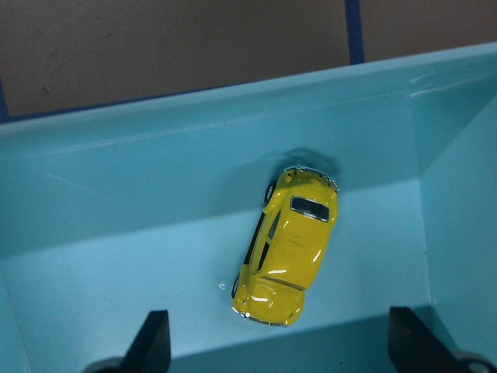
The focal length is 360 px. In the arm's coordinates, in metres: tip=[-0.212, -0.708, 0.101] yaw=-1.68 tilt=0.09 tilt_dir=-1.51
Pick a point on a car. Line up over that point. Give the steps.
Car: at (289, 244)
Where the gripper would land: (261, 274)
Gap right in the image ≈ 0.016 m
Gap up in the image ≈ 0.018 m
Image right, in the arm's axes = (cos(yaw), sin(yaw)) = (cos(-1.68), sin(-1.68)) = (-0.109, -0.994)
Image up, in the arm's axes = (-sin(yaw), cos(yaw)) = (0.994, -0.109)
Move = gap right × image right + gap up × image up = 0.016 × (-0.109, -0.994) + 0.018 × (0.994, -0.109) = (0.016, -0.018) m
Goal = tip + move = (-0.212, -0.708) + (0.016, -0.018) = (-0.196, -0.726) m
Distance to move = √(0.016² + (-0.018)²) = 0.024 m
Lined up before the move (within 0.02 m)? 0.024 ≥ 0.02, so no
